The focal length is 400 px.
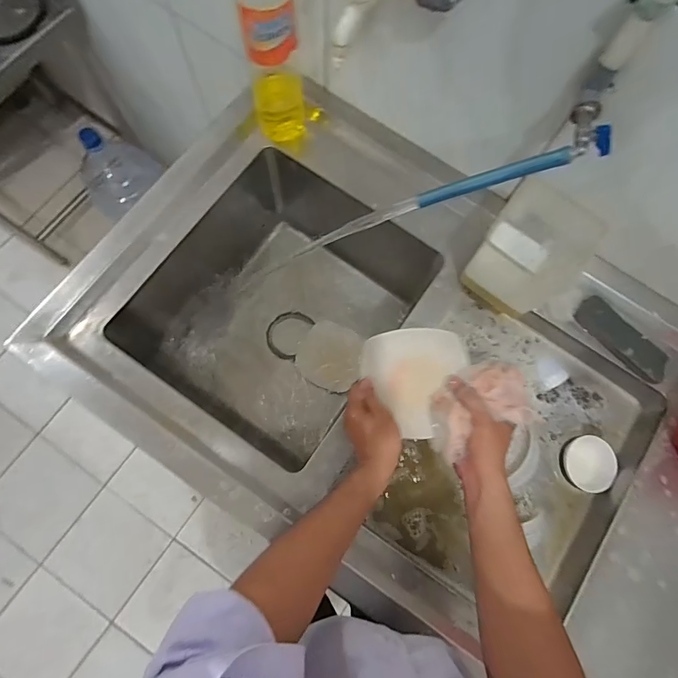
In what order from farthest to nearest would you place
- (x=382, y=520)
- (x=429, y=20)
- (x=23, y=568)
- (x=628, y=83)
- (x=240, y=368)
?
(x=23, y=568)
(x=240, y=368)
(x=382, y=520)
(x=429, y=20)
(x=628, y=83)

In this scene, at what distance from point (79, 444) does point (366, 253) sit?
1.224 m

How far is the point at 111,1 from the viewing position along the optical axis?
1013 mm

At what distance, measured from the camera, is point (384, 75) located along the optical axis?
657 mm

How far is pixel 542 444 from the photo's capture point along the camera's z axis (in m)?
0.689

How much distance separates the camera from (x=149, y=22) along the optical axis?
0.990 metres

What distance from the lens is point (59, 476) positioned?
4.543 feet

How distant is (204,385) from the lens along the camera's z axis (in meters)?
0.874

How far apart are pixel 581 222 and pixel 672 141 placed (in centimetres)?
13.7

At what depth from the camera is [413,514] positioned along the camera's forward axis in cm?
65.6

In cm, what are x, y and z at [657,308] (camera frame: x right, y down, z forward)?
(55.7, -5.1, 68.6)

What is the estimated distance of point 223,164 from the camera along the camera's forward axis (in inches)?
29.55

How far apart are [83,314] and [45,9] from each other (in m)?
0.964

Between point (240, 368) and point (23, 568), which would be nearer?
point (240, 368)

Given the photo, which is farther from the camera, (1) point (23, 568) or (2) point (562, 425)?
(1) point (23, 568)

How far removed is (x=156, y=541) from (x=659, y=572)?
1375mm

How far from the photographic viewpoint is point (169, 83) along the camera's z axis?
1162 mm

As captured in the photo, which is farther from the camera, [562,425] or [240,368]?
[240,368]

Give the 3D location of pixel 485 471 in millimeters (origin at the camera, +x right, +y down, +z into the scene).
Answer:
(176, 160, 467)

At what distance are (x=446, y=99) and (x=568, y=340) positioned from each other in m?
0.455

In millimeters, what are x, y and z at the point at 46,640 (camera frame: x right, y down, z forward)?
(-976, 1011, 1307)

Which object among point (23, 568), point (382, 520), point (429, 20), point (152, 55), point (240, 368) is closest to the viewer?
point (429, 20)

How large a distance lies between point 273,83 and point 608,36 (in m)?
0.495
